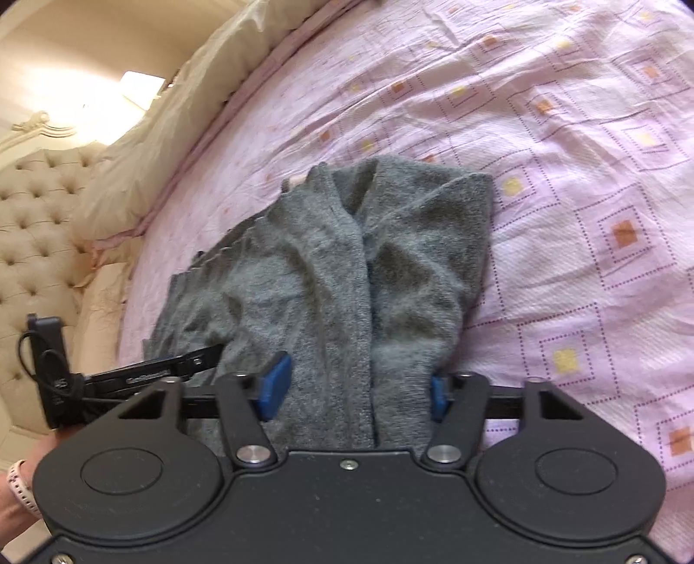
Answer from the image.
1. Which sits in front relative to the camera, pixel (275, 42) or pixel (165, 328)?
pixel (165, 328)
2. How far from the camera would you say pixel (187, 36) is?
about 1513 mm
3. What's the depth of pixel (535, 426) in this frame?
about 61 mm
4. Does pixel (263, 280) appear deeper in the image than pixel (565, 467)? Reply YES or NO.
YES
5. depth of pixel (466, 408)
about 74 mm
